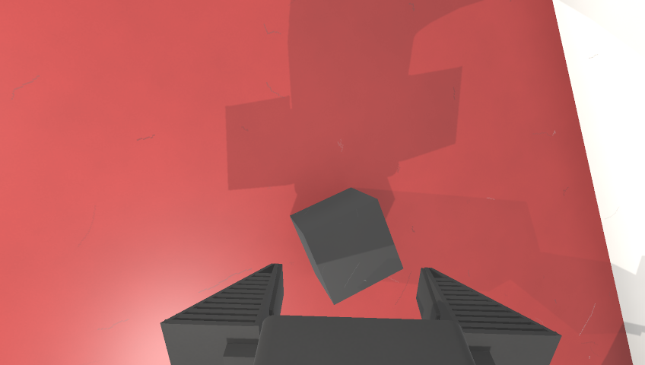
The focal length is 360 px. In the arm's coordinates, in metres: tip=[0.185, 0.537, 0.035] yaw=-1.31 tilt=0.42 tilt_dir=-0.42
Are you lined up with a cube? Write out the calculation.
Cube: pixel (347, 242)
Where the gripper would land: (333, 260)
Gap right in the picture: about 0.006 m
Gap up in the picture: about 0.009 m
Picture right, in the arm's axes = (cos(yaw), sin(yaw)) = (cos(-1.31), sin(-1.31)) = (0.258, -0.966)
Picture up, in the arm's axes = (-sin(yaw), cos(yaw)) = (0.966, 0.258)
Move = gap right * picture right + gap up * picture up = 0.006 * (0.258, -0.966) + 0.009 * (0.966, 0.258) = (0.010, -0.003) m
Goal = tip + move = (0.185, 0.537) + (0.010, -0.003) = (0.195, 0.534) m
Length of the move = sqrt(0.010^2 + (-0.003)^2) = 0.010 m
Lined up (within 0.02 m)? 0.010 < 0.02, so yes
